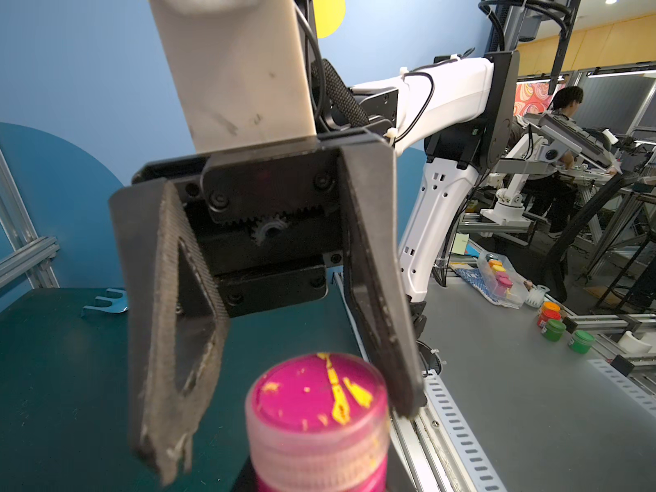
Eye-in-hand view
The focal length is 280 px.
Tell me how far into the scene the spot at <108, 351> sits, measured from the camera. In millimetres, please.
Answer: approx. 451 mm
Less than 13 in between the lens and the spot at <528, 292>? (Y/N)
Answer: N
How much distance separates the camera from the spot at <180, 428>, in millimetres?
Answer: approx. 63 mm
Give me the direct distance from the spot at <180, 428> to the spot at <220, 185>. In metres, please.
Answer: approx. 0.070 m
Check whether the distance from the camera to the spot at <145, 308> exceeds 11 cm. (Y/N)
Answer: N
